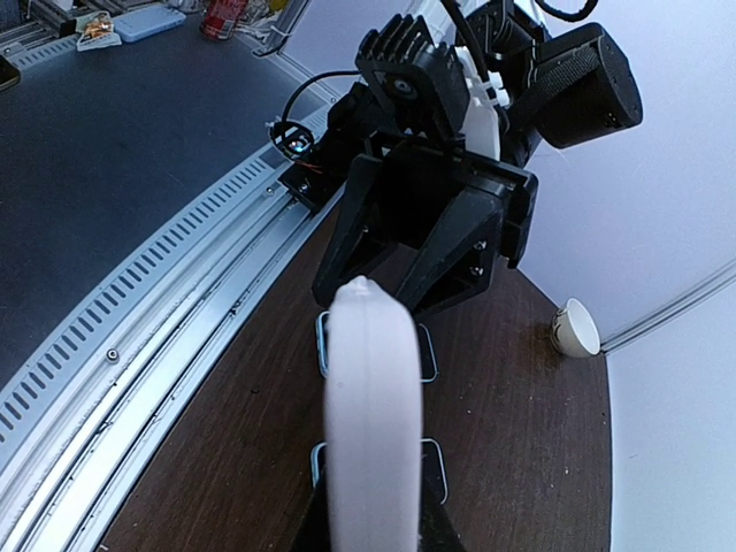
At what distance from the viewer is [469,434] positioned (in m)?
0.449

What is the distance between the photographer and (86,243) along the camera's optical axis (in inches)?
11.70

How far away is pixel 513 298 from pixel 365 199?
0.555 metres

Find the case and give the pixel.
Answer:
(369, 391)

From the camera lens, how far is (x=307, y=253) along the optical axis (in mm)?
453

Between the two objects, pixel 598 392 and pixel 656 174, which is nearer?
pixel 656 174

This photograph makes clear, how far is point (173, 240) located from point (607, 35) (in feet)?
1.319

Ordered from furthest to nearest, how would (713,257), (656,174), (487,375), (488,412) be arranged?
(713,257) > (656,174) > (487,375) > (488,412)

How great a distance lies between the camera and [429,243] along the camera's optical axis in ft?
0.561

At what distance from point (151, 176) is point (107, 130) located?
9.1cm

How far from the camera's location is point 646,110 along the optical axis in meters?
0.521

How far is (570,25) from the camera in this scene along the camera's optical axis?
48.7 cm

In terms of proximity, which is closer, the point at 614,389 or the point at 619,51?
the point at 619,51

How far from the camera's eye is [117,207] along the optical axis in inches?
13.12

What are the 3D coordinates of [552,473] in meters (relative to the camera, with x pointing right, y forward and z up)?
(0.271, 0.496, -0.303)

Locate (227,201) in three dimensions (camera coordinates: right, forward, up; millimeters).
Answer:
(-168, 421, 81)

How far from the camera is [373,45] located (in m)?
0.131

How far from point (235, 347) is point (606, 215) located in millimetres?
696
